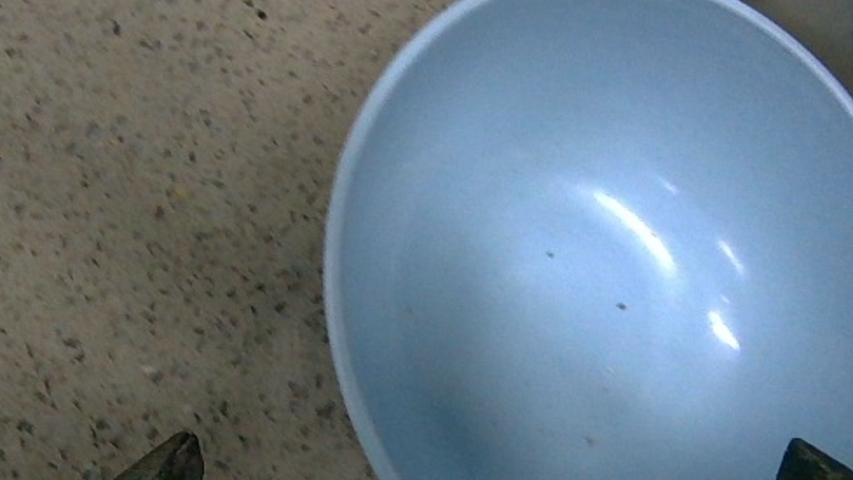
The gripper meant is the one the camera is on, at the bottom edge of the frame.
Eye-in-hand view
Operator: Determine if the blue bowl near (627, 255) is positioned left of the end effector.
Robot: no
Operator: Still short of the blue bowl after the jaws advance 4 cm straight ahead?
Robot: yes
